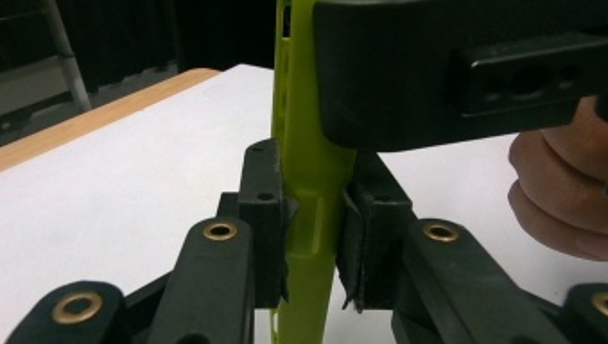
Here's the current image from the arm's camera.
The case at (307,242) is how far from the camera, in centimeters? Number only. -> 9.8
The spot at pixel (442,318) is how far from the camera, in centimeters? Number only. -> 6.1
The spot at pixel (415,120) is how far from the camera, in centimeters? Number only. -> 6.6
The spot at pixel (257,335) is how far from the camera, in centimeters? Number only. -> 21.5
